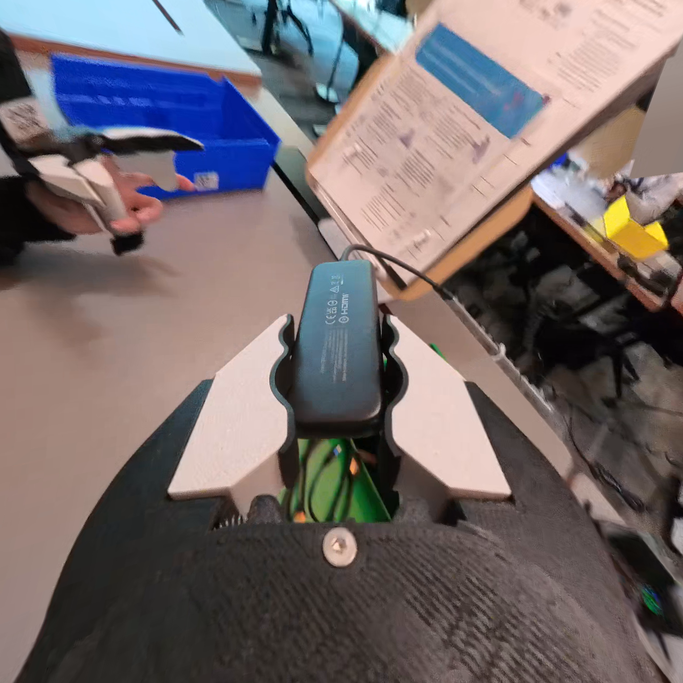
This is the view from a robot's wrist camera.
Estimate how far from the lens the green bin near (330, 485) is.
37.4 cm
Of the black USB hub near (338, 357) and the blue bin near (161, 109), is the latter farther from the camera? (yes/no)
yes
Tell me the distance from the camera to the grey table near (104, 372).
34.7 cm
